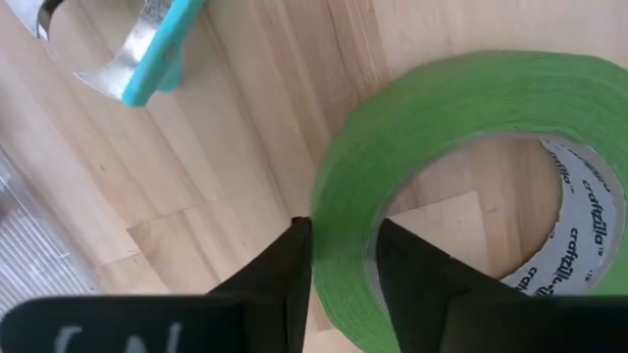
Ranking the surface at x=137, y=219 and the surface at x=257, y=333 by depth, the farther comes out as the surface at x=137, y=219.
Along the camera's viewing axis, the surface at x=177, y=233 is 13 cm out.
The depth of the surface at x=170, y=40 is 9 cm.
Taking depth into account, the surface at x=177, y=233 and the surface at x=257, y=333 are 10 cm apart.
